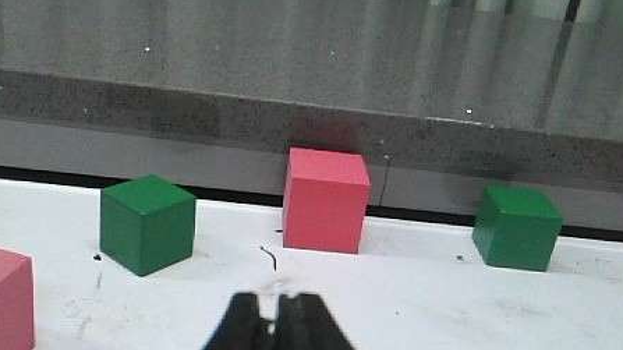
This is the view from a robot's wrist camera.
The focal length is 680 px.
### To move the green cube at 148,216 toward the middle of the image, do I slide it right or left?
right

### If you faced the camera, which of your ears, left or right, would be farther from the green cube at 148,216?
left

